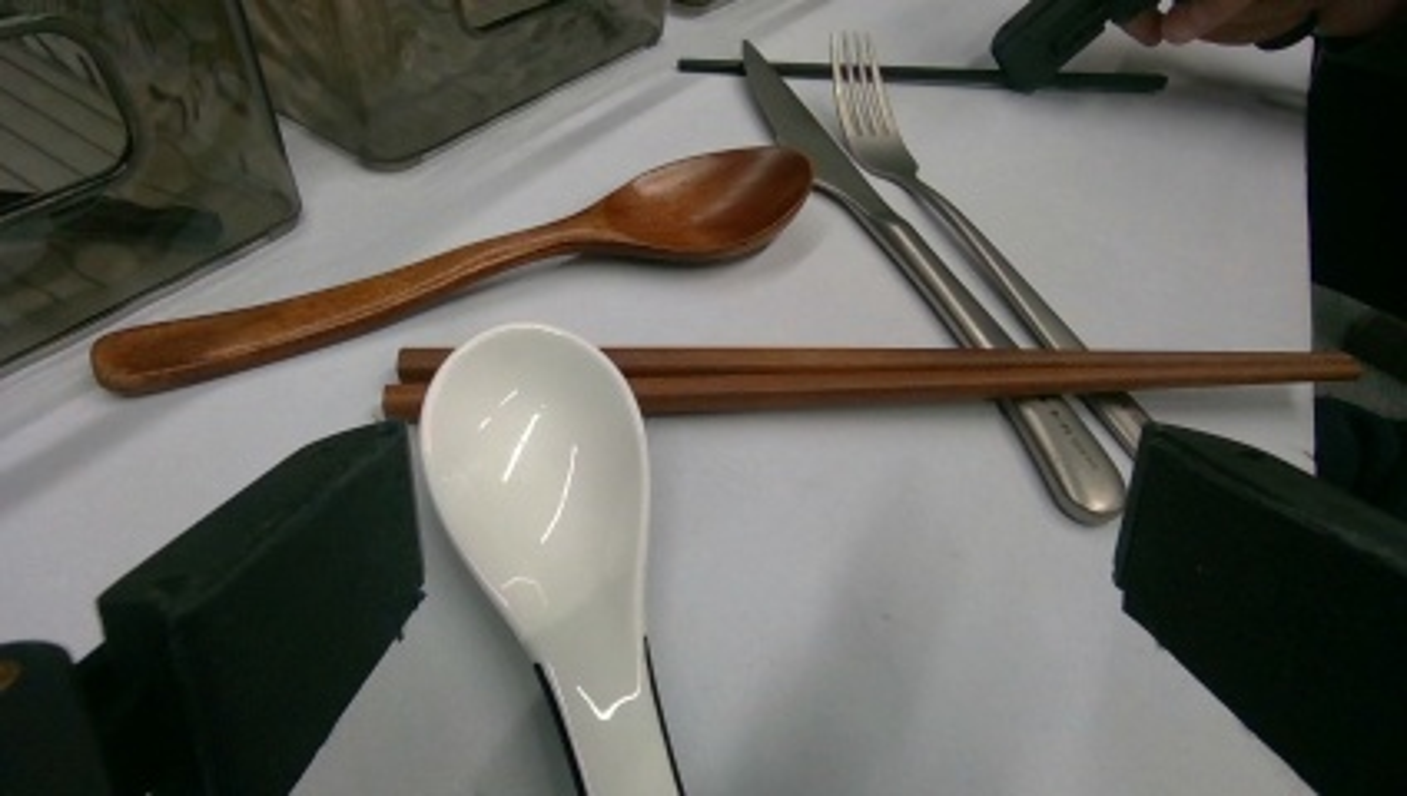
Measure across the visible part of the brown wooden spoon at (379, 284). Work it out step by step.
Real size ~ 18.0 cm
Edge pixels: (92, 351), (810, 185)
Size in pixels = sqrt((810 - 92)**2 + (351 - 185)**2) = 737 px
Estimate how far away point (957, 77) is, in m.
0.32
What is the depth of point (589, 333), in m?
0.18
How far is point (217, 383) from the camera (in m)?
0.16
